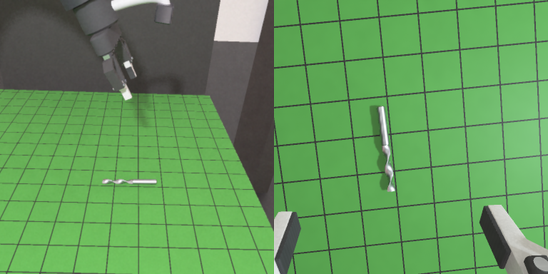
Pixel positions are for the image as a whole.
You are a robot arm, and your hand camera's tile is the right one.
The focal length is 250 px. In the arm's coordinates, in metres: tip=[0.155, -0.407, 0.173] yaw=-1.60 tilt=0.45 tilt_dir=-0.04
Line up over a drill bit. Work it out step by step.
Drill bit: at (385, 145)
Going straight down, the gripper lands at: (382, 150)
Offset right in the picture ~ 0.004 m
Offset up in the picture ~ 0.006 m
Picture right, in the arm's axes = (cos(yaw), sin(yaw)) = (cos(-1.60), sin(-1.60)) = (-0.029, -1.000)
Picture up, in the arm's axes = (-sin(yaw), cos(yaw)) = (1.000, -0.029)
Move = offset right * picture right + offset up * picture up = 0.004 * (-0.029, -1.000) + 0.006 * (1.000, -0.029) = (0.006, -0.004) m
Target = tip + move = (0.155, -0.407) + (0.006, -0.004) = (0.161, -0.411) m
Length of the move = sqrt(0.006**2 + (-0.004)**2) = 0.007 m
Already lined up (within 0.02 m)? 0.007 < 0.02, so yes
